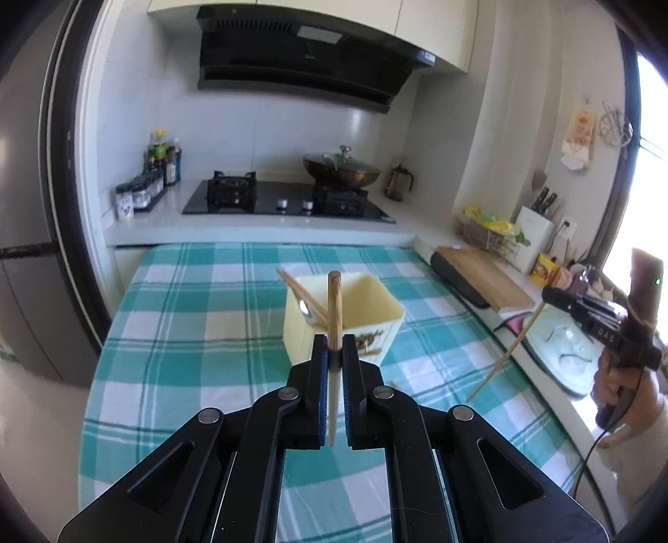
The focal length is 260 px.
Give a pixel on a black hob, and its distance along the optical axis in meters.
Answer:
(288,205), 0.886 meters

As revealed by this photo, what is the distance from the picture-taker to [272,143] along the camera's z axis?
107.6 cm

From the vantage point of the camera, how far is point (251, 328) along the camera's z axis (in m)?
0.462

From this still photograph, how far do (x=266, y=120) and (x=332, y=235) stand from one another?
701 millimetres

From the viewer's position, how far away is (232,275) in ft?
1.908

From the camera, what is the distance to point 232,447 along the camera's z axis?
2.42 inches

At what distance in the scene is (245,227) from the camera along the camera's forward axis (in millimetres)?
686

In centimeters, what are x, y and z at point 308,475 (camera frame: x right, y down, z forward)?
(-3.1, 25.7, 26.1)

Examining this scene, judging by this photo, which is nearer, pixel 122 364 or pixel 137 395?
pixel 137 395

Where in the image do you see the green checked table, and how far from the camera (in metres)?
[188, 318], 0.443 metres

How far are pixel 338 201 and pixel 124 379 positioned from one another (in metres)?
0.891

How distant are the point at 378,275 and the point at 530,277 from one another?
0.685 m

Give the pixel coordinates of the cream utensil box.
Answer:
(375,322)

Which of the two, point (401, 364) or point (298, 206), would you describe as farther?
point (298, 206)

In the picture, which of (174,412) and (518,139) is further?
(518,139)

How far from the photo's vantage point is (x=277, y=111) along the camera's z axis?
99.2 centimetres

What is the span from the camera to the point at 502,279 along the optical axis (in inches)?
27.19

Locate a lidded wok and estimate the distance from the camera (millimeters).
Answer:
[342, 167], 848 millimeters

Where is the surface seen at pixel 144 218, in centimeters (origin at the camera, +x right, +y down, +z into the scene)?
(-57.9, -18.0, 62.9)

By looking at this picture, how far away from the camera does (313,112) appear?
3.415 ft

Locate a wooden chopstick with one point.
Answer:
[333,309]

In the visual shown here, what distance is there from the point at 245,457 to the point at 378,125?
4.612 feet
